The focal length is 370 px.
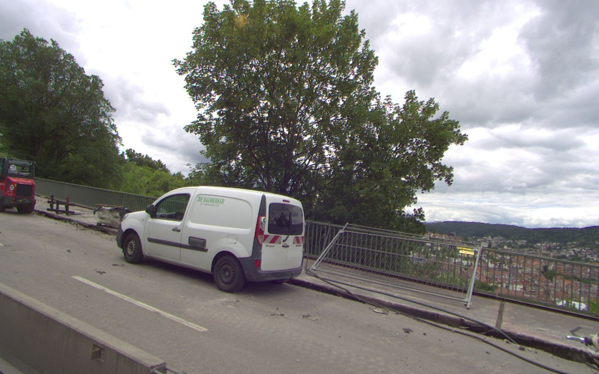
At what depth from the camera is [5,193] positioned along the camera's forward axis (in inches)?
529

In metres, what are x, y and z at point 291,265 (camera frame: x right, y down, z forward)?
(-0.16, 1.41, 6.94)

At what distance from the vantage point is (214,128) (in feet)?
55.1

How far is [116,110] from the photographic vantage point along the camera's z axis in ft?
133

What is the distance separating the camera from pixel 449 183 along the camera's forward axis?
14.0 meters

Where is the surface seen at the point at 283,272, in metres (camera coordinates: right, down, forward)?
(-0.29, 1.47, 6.64)

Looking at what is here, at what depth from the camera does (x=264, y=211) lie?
632cm

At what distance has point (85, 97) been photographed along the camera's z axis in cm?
3837

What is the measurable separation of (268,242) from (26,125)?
36846 mm

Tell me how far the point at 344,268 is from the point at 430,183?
15.2 ft

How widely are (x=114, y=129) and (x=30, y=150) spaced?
26.1 feet

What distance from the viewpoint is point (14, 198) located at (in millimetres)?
13229

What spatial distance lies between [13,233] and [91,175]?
34.5 metres

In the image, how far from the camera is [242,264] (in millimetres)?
6215

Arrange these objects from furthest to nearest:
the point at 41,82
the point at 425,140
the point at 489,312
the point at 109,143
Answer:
the point at 109,143 > the point at 41,82 > the point at 425,140 > the point at 489,312

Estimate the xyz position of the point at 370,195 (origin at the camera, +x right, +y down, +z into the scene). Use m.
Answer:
(2.11, 0.26, 11.28)

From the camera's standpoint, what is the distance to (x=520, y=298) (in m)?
8.17

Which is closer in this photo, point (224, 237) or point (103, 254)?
point (224, 237)

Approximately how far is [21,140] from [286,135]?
33.8m

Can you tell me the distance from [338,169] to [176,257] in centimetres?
917

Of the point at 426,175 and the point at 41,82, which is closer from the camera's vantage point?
the point at 426,175

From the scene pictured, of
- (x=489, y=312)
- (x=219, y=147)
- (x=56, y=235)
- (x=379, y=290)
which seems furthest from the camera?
(x=219, y=147)

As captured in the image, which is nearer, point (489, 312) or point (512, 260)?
point (489, 312)
